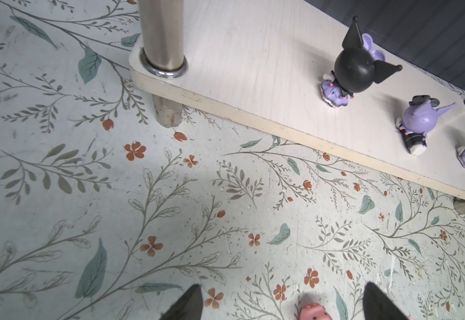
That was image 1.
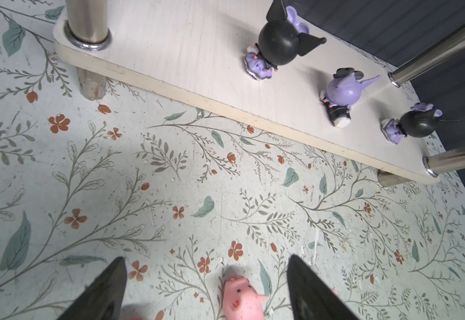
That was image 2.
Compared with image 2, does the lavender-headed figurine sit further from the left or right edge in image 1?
left
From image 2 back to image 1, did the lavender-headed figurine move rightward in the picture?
yes
